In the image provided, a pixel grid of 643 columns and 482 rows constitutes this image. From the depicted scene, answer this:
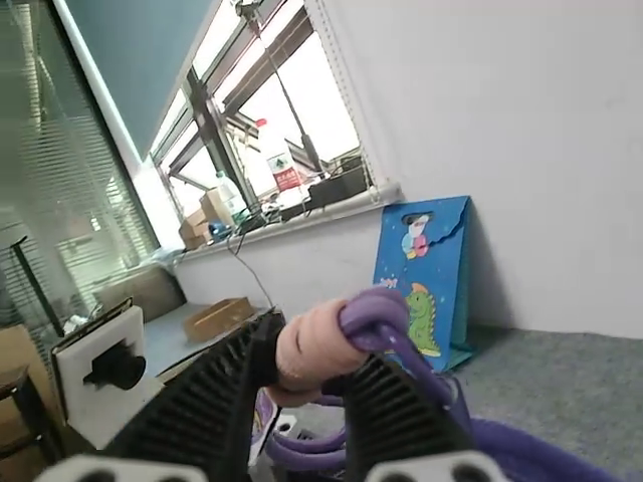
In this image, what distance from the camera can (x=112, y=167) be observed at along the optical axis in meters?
2.853

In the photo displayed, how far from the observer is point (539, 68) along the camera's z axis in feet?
1.742

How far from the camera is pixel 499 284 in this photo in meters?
0.695

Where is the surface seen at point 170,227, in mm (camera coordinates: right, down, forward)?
(-990, -86, 2789)

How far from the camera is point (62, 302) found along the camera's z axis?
2.682 meters

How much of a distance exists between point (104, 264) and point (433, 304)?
261.3 cm

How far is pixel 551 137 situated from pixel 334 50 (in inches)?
16.29

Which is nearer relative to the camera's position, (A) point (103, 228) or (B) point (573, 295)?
(B) point (573, 295)

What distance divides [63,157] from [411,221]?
2692 mm

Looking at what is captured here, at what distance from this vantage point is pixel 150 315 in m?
2.546

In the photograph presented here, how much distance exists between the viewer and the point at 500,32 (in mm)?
552

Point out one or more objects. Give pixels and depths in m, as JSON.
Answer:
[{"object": "blue bag", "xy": [428, 271], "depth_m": 0.708}]

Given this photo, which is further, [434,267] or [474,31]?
[434,267]

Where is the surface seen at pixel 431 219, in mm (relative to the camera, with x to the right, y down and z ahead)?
(160, -35, 724)

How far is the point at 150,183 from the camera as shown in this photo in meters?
2.772

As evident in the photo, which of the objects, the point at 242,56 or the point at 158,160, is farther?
the point at 158,160

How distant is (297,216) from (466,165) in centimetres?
53.9

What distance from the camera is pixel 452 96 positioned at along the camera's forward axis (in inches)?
25.18
